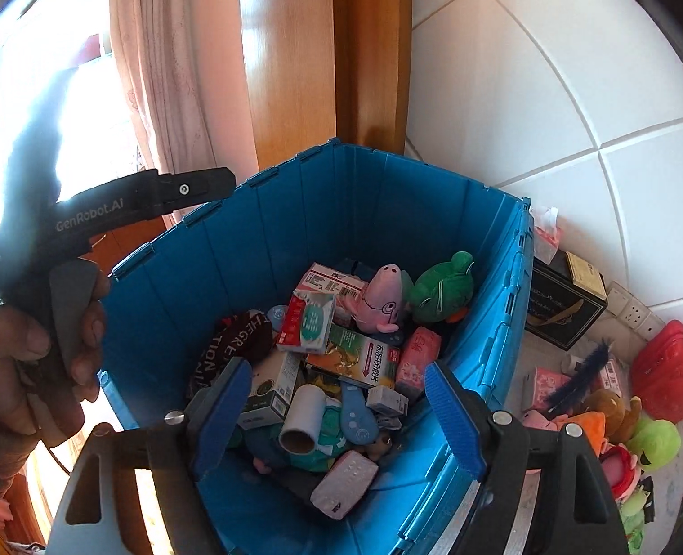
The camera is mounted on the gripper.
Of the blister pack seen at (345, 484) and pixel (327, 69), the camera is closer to the blister pack seen at (345, 484).
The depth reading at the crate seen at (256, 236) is 43.1 centimetres.
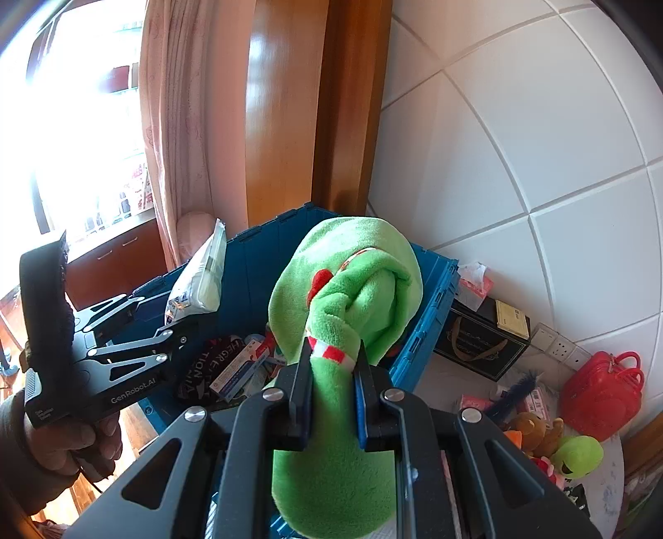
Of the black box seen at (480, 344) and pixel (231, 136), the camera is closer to the black box seen at (480, 344).
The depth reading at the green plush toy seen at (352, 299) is 12.8 centimetres.
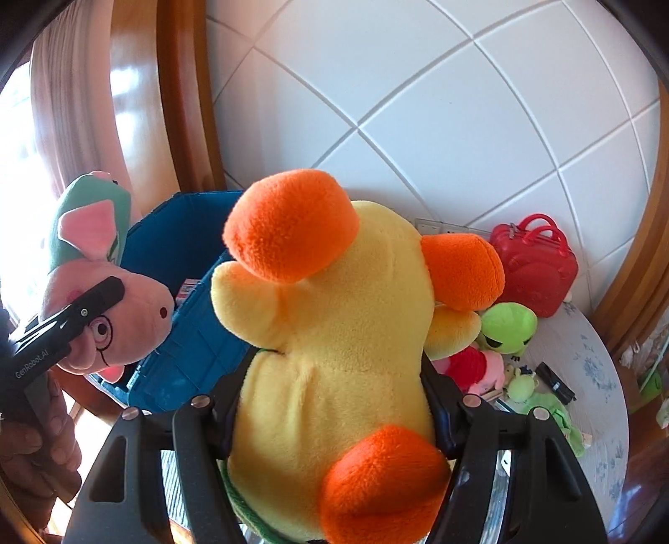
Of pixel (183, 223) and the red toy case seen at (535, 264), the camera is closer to the red toy case seen at (535, 264).
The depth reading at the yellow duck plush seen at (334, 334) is 8.2 centimetres.
